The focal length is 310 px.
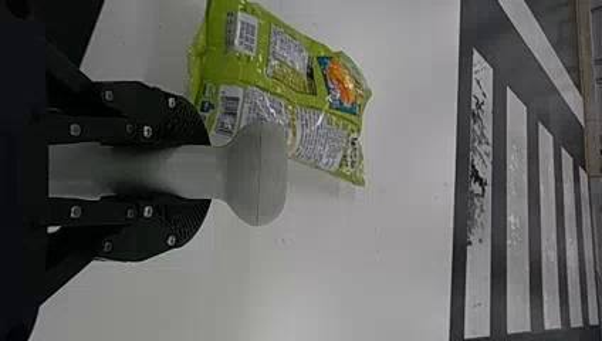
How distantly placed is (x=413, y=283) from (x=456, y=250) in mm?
1851

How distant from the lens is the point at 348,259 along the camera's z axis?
0.40 meters

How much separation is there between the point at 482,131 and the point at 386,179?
246.6 centimetres

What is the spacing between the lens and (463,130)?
2.31 m

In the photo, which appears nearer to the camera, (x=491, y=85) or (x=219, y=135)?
(x=219, y=135)

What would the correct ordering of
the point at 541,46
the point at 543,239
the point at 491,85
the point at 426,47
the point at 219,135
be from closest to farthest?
the point at 219,135 → the point at 426,47 → the point at 491,85 → the point at 543,239 → the point at 541,46

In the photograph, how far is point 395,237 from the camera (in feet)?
1.53

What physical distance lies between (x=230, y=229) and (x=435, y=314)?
0.40m

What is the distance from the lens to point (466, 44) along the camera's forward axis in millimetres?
2497

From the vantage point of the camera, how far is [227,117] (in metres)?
0.27

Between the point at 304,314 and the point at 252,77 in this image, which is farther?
the point at 304,314

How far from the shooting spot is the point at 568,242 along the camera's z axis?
12.546ft

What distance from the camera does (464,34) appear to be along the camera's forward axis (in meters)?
2.50

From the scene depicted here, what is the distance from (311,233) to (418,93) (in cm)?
33.6

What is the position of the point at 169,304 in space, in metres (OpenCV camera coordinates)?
(-0.118, 0.117, 0.265)

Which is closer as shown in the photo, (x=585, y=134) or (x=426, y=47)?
(x=426, y=47)

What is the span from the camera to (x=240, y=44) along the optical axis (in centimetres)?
27.4

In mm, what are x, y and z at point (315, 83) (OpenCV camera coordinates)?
(11, -92, 330)

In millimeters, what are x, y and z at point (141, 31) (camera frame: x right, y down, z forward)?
(-146, -122, 272)

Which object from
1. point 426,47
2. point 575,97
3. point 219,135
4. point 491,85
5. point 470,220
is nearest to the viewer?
point 219,135

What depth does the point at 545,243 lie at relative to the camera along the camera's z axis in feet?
10.79

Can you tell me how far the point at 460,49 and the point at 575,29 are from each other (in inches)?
190.30

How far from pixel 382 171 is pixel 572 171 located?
5.31 meters
